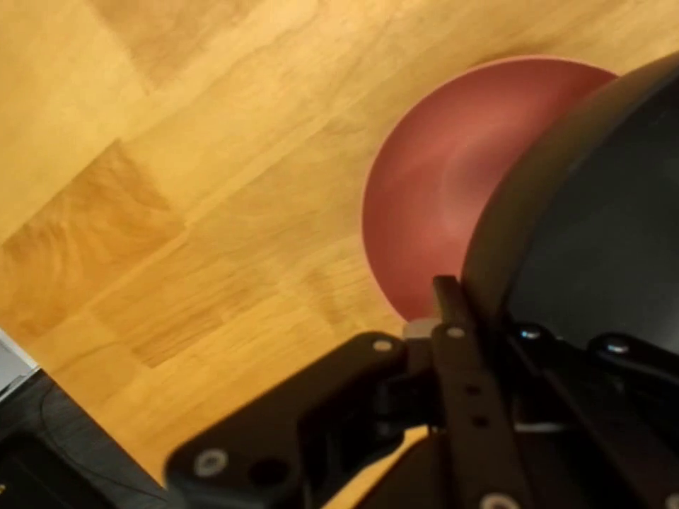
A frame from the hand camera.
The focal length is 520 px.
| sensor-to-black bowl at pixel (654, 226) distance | 8 in. |
